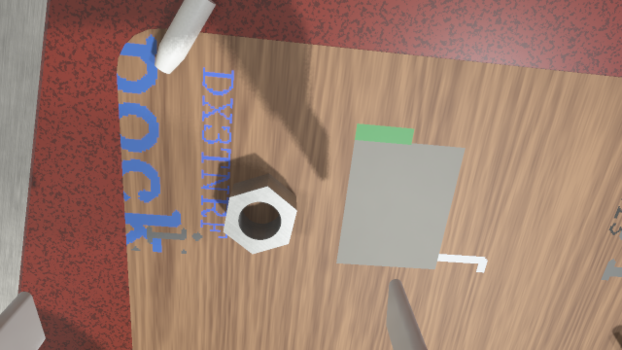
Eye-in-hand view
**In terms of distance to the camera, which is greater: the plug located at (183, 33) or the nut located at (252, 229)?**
The nut.

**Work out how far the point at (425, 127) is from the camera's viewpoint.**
16.7 centimeters.

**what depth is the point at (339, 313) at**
19.7 centimeters.

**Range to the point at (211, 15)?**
14.8 centimeters.

